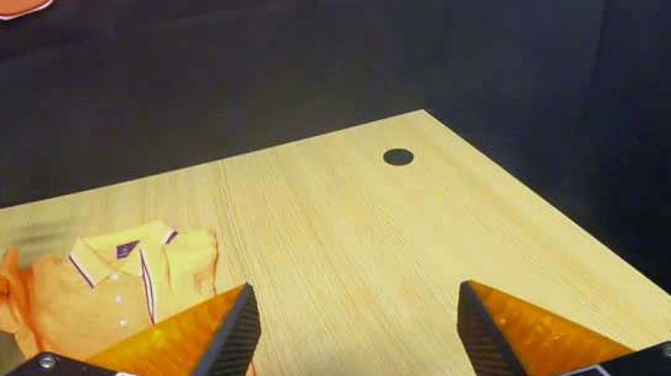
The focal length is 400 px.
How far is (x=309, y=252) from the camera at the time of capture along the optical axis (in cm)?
48.9

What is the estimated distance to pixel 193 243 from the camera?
516 millimetres

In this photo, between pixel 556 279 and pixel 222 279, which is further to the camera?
pixel 222 279

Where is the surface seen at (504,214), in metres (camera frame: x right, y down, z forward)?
(0.224, 0.047, 0.493)

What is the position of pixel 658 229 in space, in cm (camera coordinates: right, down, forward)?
(70.1, 14.1, 65.3)

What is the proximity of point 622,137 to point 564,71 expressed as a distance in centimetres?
20.7

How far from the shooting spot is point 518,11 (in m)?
0.646

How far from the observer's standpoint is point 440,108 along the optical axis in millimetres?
786

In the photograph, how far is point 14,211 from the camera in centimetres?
58.5

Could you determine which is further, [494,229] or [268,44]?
[268,44]

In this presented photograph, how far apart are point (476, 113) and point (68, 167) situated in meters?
0.846

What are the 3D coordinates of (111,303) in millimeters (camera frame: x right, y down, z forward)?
(-279, 176, 423)

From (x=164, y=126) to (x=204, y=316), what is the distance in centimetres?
57.1

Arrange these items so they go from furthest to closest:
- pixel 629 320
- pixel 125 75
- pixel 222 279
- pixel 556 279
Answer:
pixel 125 75 → pixel 222 279 → pixel 556 279 → pixel 629 320

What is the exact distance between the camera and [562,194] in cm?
86.4

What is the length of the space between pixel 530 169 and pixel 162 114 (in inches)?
32.75

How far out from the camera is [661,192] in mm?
619

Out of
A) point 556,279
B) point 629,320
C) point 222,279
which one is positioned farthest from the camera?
point 222,279

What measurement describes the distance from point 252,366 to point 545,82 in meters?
0.838

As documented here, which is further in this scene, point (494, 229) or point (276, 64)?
point (276, 64)

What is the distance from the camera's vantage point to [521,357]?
0.094 meters

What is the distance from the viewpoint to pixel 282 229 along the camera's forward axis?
0.533 metres

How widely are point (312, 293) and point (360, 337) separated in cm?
8.5
